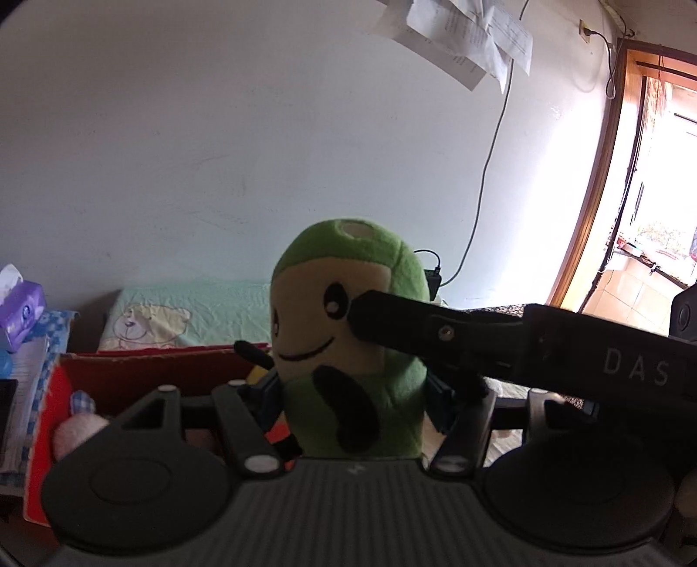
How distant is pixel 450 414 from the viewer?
0.101 meters

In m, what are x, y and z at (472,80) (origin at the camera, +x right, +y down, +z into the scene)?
(0.210, -0.386, 0.481)

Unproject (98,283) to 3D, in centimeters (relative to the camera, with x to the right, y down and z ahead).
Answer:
(-55.9, -1.6, 53.1)

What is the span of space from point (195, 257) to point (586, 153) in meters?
1.468

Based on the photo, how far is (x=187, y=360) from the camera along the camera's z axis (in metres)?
0.284

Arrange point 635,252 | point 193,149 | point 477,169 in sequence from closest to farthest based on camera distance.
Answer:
point 193,149 < point 477,169 < point 635,252

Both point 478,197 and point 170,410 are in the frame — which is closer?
point 170,410

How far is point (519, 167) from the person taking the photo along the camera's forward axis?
904 mm

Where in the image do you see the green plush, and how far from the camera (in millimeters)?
[348,349], 105 millimeters

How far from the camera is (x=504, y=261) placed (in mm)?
1086

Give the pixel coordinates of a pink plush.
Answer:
(74, 432)

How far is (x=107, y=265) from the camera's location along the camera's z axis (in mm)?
527

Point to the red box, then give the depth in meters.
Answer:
[143, 362], 0.261 meters

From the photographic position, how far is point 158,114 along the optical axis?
448 millimetres

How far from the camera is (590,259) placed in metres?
1.325

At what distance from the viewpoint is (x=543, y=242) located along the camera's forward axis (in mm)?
1153

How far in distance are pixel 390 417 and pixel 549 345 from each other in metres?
0.061

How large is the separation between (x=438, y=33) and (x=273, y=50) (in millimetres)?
325

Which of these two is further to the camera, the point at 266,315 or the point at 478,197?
the point at 478,197

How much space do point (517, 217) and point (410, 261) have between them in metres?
1.066
